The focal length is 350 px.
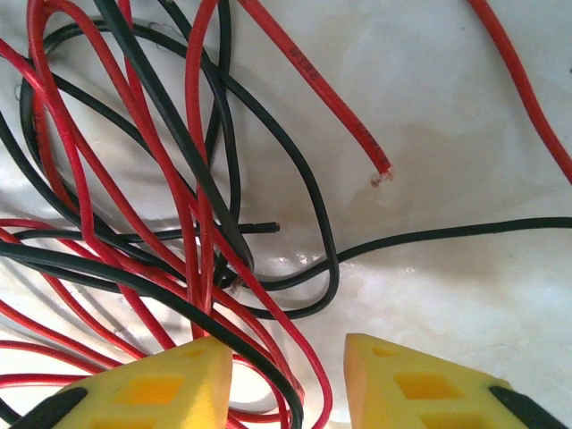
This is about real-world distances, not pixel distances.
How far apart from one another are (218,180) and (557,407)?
15.3cm

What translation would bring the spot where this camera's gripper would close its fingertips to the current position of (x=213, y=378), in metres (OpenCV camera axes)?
(-0.016, -0.002, -0.020)

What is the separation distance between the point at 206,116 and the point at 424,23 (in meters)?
0.067

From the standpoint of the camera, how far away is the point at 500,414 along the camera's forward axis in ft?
0.184

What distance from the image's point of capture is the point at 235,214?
0.116 m

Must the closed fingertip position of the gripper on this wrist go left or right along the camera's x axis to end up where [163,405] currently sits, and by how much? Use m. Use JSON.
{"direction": "left", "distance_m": 0.022}

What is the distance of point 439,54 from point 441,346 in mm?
99

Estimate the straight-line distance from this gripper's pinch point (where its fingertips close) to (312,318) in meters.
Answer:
0.038

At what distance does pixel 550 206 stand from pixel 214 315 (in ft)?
0.385

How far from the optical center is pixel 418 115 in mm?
103

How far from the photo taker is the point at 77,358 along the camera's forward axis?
147mm

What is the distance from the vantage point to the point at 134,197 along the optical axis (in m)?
0.121

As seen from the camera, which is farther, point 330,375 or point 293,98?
point 330,375

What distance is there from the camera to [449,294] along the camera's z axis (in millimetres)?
122

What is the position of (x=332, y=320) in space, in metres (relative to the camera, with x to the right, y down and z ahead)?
(0.017, 0.038, 0.130)

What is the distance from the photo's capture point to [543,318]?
12.1 centimetres

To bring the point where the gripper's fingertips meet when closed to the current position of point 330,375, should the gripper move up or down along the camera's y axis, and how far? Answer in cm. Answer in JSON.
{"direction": "down", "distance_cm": 2.7}

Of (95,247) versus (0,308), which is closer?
(95,247)

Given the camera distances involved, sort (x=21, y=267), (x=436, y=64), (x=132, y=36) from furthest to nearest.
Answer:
(x=21, y=267), (x=436, y=64), (x=132, y=36)

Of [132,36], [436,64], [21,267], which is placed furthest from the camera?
[21,267]

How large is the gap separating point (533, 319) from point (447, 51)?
0.095 meters

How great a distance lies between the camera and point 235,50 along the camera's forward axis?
0.102m

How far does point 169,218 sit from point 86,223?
1.01 inches

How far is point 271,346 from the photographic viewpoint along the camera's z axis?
125 millimetres

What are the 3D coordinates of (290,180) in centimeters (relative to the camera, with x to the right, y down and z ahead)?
(0.2, -1.2, 11.3)

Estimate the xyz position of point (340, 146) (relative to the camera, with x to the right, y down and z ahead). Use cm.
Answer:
(1.7, -2.2, 10.8)

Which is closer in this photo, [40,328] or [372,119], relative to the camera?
[372,119]
